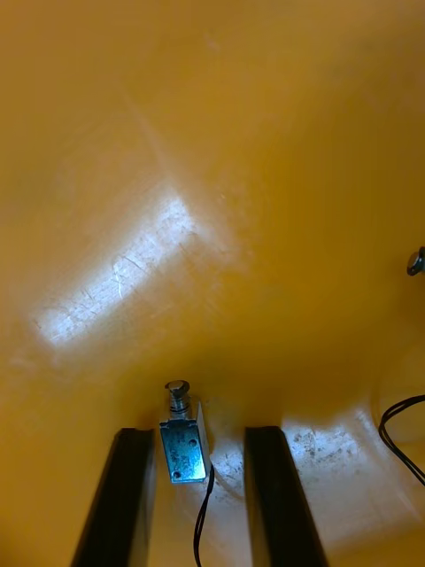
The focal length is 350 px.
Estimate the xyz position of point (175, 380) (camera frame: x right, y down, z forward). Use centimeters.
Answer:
(-0.8, 3.0, 9.8)

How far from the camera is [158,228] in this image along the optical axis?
0.091m

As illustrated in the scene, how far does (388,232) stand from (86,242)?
0.254 ft

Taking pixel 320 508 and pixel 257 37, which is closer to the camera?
pixel 257 37

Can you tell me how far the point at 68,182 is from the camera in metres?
0.091

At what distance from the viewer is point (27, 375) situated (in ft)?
0.349

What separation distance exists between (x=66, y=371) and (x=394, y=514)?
0.348ft

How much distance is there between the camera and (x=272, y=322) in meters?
0.093

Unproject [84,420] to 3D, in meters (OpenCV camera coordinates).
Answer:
(-0.037, 0.045, 0.108)

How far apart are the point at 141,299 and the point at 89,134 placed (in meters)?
0.045

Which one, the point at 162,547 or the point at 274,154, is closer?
the point at 274,154

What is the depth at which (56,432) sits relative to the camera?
110mm

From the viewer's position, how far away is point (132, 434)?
0.096m

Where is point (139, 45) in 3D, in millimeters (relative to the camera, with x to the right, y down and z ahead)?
(-15, -54, 81)

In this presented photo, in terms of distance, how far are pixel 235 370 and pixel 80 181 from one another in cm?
6.6

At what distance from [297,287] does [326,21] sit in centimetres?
6.1

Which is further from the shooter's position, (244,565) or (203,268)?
(244,565)

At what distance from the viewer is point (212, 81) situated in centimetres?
8.1

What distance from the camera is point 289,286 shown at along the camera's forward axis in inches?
3.54

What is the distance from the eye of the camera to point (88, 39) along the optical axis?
0.271 ft
